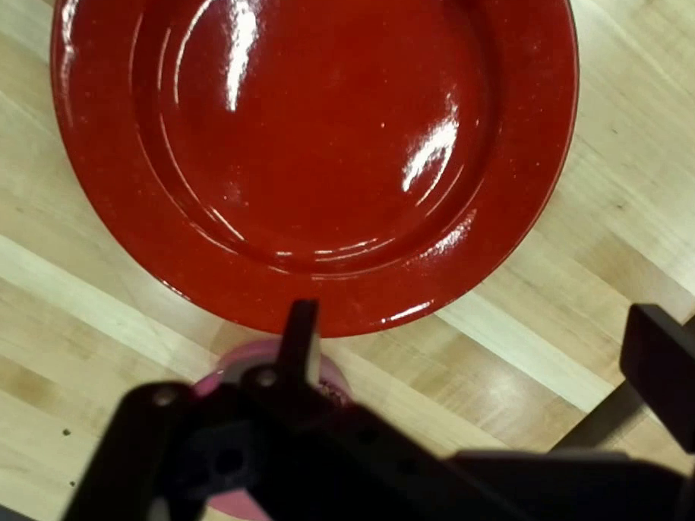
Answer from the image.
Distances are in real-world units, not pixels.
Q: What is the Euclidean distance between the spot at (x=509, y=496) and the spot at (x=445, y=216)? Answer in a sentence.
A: A straight line from the spot at (x=509, y=496) to the spot at (x=445, y=216) would be 24.5 cm long.
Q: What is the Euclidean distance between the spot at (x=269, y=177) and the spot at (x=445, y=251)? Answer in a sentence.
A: A straight line from the spot at (x=269, y=177) to the spot at (x=445, y=251) would be 10.9 cm long.
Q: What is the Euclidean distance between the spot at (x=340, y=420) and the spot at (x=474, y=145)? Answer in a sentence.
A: A straight line from the spot at (x=340, y=420) to the spot at (x=474, y=145) would be 24.1 cm long.
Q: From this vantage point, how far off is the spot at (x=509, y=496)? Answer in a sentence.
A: Along the camera's viewing axis, the spot at (x=509, y=496) is 8.2 cm out.
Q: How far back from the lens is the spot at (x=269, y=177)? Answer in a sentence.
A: Measured from the camera, the spot at (x=269, y=177) is 31.6 cm away.
